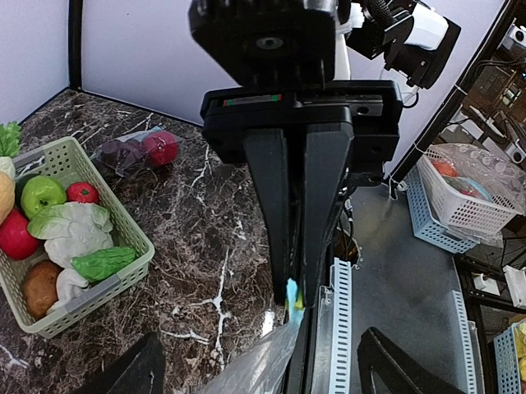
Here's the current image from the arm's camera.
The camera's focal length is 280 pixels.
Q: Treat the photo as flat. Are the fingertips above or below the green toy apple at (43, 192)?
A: Below
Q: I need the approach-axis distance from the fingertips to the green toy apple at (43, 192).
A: 9.3 in
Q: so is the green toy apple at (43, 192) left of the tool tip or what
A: Yes
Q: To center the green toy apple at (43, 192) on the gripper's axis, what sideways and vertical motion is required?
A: 12.2 in to the left; 1.5 in down
